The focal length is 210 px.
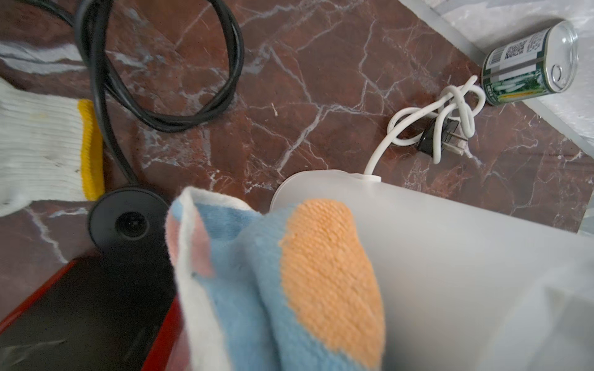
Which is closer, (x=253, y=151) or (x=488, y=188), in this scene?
(x=253, y=151)

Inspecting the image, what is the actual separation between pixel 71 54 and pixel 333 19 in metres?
0.225

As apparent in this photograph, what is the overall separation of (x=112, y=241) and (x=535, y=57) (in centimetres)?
47.3

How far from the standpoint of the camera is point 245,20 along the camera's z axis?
0.188 m

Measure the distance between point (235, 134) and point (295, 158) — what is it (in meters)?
0.065

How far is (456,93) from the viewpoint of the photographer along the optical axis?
23.0 centimetres

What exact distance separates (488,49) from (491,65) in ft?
0.109

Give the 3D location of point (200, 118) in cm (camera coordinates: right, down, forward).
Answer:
(-8.2, -5.3, 17.9)

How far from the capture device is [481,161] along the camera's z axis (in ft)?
1.054

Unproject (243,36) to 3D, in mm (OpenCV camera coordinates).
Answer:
(-47, -126, 190)

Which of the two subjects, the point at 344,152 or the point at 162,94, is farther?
the point at 344,152

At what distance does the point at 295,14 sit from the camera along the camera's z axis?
20.1 cm

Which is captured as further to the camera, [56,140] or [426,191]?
[426,191]

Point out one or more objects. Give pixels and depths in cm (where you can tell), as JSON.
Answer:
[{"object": "cloth", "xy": [290, 289], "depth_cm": 5.4}, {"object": "can", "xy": [530, 64], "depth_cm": 24.9}, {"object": "white cord", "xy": [440, 117]}]

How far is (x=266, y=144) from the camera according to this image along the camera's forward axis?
211mm

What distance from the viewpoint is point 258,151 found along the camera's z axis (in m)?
0.209

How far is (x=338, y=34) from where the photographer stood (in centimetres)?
21.8

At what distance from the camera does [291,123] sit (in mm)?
216
